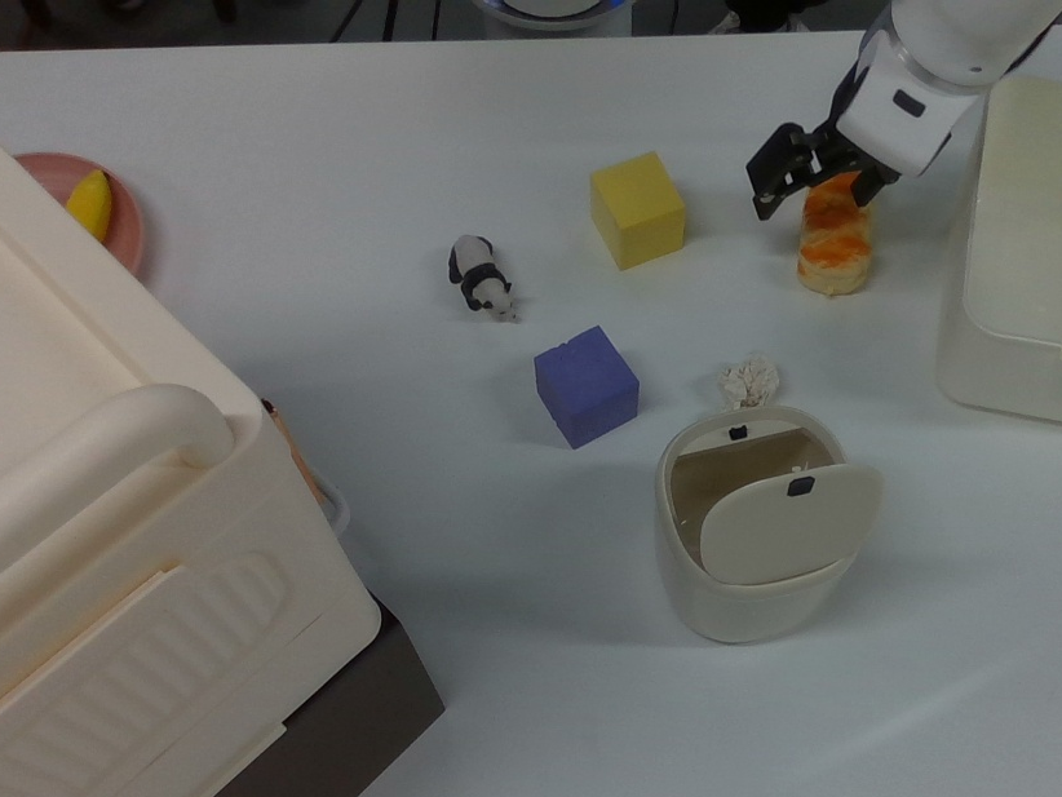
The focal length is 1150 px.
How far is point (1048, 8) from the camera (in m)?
0.67
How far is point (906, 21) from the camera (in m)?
0.72
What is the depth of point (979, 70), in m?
0.72
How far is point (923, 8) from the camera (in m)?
0.71
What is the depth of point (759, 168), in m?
0.87
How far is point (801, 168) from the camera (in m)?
0.87
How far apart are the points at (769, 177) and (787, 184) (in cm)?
2.6
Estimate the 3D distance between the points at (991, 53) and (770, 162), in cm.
18.5
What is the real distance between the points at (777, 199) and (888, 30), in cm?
17.6
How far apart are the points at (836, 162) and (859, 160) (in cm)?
1.7
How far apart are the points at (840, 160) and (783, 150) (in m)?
0.05
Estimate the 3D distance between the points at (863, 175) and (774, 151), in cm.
12.8
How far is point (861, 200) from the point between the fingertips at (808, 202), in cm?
4.6
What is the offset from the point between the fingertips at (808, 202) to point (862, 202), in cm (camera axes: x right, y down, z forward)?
4.6, -0.2, 0.8
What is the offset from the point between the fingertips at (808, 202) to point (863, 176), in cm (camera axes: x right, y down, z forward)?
4.5, -2.1, -0.1
